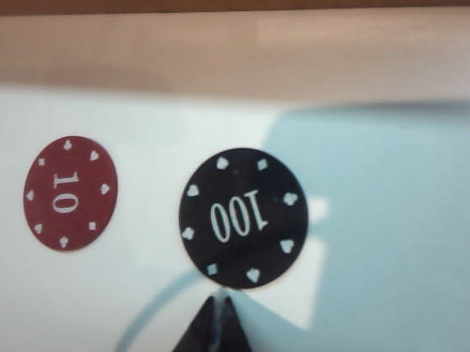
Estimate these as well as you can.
Input: If this image were projected onto a thin screen and watched from in front of the screen, would the black chip near column 243, row 207 appear to the left or right of the dark red chip near column 70, row 191?
Output: right
Input: Approaching the dark red chip near column 70, row 191 to sweep it apart from the black chip near column 243, row 207: come at it from the left or right, in camera terms?
Output: right
